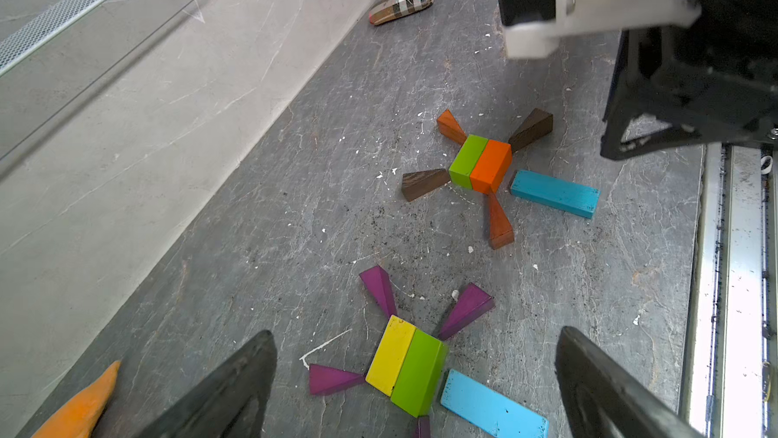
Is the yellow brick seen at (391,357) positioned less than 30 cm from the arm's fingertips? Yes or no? yes
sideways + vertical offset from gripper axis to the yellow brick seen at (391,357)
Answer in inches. left 0.9 in, then down 6.9 in
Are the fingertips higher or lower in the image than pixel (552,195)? lower
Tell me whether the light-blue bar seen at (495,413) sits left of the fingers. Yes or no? no
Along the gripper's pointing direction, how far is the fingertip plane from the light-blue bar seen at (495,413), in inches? 2.9 in
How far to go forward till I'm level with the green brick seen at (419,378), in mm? 97 mm
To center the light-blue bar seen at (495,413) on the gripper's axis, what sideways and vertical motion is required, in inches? right 2.6 in, then down 7.2 in
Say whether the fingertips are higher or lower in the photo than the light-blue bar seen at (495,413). higher
